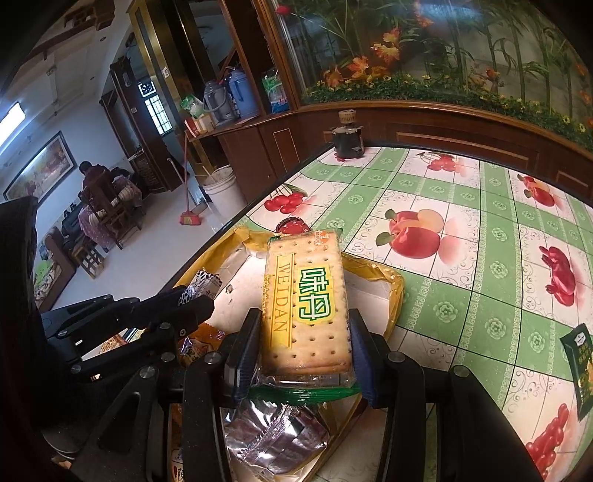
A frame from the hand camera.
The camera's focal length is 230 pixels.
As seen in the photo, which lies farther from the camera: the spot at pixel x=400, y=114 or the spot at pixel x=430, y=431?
The spot at pixel x=400, y=114, by depth.

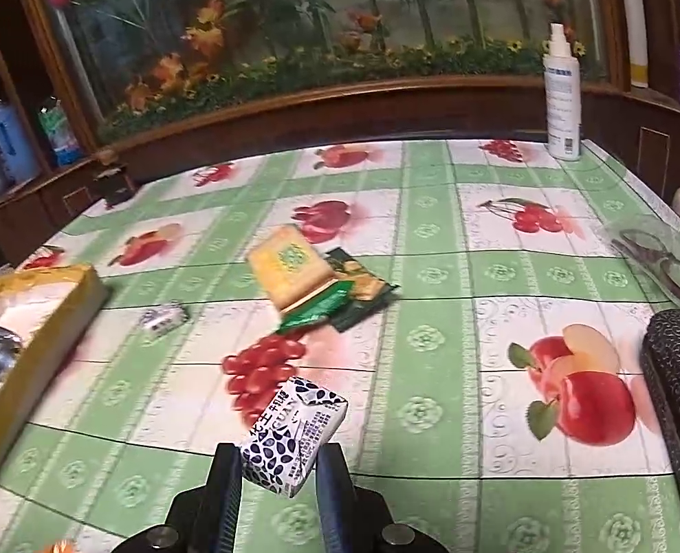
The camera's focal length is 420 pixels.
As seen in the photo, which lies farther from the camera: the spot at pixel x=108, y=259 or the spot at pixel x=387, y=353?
The spot at pixel x=108, y=259, by depth.

